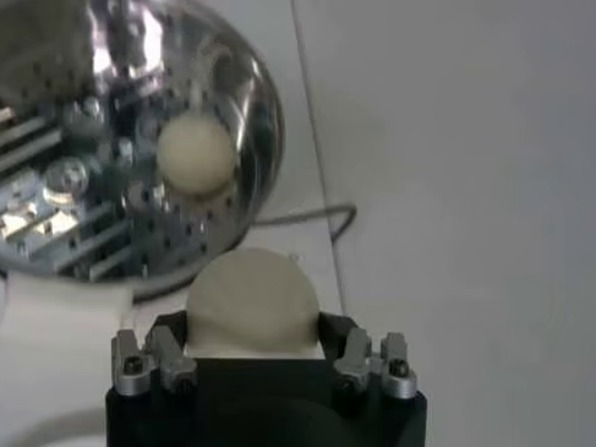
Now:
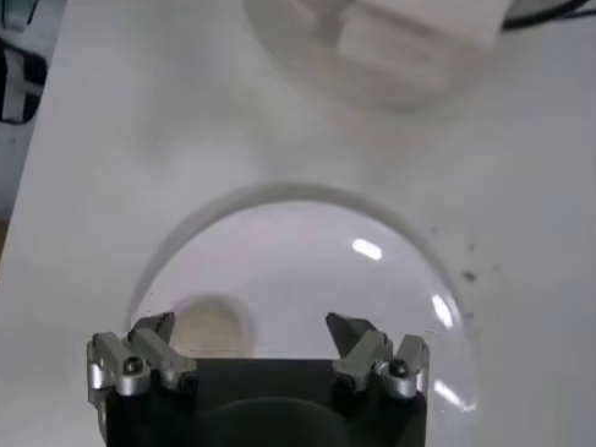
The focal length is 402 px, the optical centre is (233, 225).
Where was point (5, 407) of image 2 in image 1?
out of view
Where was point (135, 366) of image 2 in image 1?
on the gripper
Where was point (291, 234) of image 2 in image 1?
out of view
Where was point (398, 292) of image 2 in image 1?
out of view
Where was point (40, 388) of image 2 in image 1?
out of view
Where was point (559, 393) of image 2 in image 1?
out of view
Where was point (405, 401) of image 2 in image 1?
on the gripper
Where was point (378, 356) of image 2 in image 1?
on the gripper
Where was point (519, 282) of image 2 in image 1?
out of view
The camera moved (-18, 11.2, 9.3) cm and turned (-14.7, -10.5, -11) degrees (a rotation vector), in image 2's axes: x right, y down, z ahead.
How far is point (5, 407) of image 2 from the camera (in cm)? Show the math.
Same point in image 1: out of view, so can't triangulate
Estimated depth ≈ 34.8 cm
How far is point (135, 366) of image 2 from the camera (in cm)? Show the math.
Same point in image 1: it moves with the camera, so can't triangulate
Estimated depth ≈ 14.8 cm
